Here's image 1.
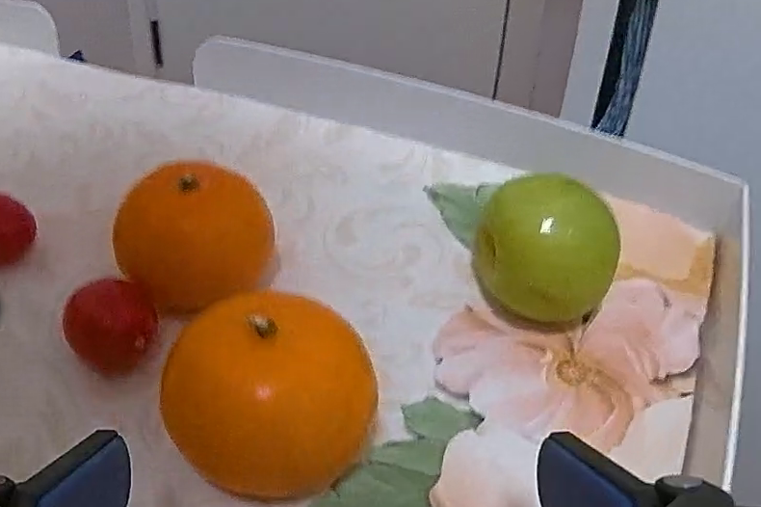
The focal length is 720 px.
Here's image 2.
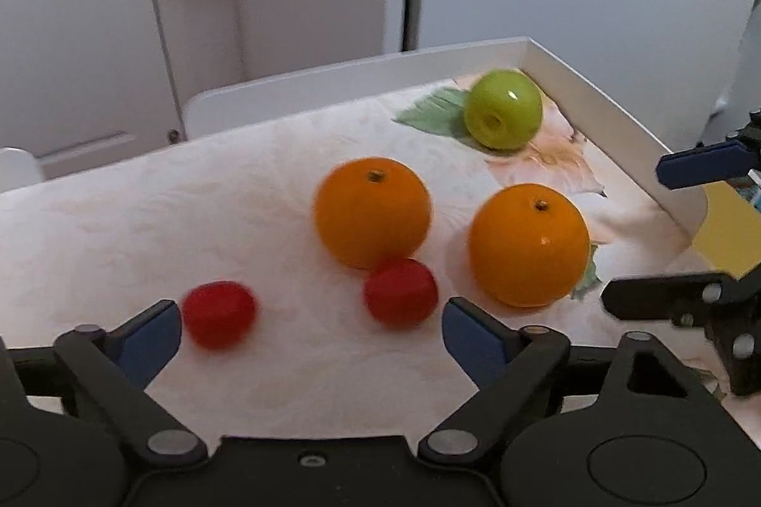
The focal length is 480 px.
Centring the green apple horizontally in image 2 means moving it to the left.
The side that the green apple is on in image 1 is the right.
